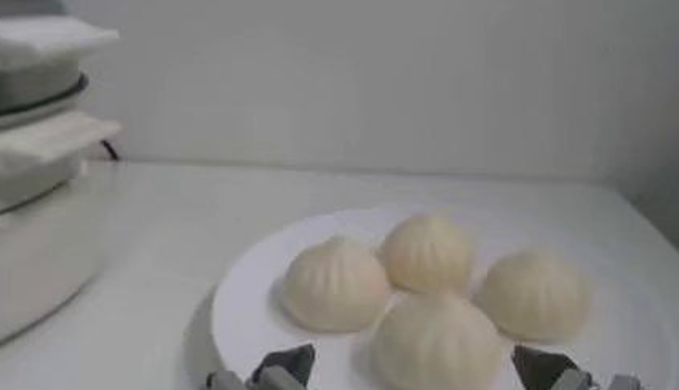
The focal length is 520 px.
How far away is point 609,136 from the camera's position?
0.604 meters

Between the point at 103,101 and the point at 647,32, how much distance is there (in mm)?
639

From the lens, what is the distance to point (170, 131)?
0.671 meters

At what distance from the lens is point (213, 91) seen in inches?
25.47

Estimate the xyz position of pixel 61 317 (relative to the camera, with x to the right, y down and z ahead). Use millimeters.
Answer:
(-201, 89, 393)

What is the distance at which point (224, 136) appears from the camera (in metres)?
0.664

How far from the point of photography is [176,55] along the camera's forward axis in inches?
25.13

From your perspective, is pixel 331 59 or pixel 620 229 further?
pixel 331 59

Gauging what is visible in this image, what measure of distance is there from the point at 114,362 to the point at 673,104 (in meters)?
0.622

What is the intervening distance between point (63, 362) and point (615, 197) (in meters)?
0.602

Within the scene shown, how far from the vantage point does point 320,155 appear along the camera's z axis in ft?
2.153

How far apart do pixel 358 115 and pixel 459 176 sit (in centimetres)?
14.5

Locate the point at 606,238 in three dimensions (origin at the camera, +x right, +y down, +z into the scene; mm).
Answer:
(281, 46, 525)

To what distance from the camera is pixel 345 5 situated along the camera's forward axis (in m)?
0.592

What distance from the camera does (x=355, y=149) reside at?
0.648m

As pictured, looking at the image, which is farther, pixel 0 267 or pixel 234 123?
pixel 234 123

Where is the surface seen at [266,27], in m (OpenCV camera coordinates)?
(-0.081, -0.187, 0.615)

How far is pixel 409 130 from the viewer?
0.631 metres

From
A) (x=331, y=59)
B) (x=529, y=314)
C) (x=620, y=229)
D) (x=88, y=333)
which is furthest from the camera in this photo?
(x=331, y=59)

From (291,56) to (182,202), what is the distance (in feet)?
0.671

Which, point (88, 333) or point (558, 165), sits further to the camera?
point (558, 165)

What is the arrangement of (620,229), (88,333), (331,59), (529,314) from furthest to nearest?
(331,59)
(620,229)
(88,333)
(529,314)

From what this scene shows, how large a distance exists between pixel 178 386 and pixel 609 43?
0.549 metres
